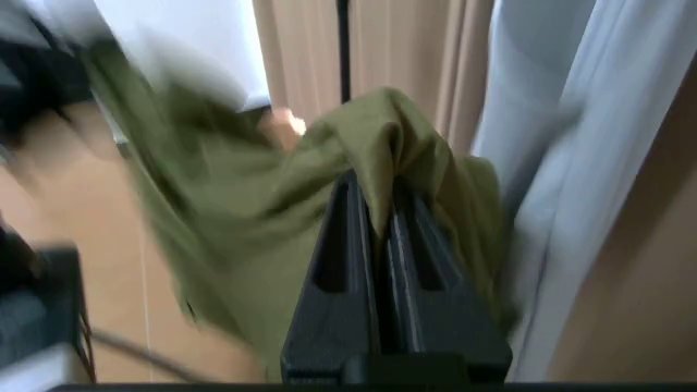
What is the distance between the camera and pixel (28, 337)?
42.3 centimeters
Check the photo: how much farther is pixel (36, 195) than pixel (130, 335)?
54.9 centimeters
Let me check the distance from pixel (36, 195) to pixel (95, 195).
28.2 centimeters
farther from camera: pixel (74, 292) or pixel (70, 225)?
pixel (70, 225)
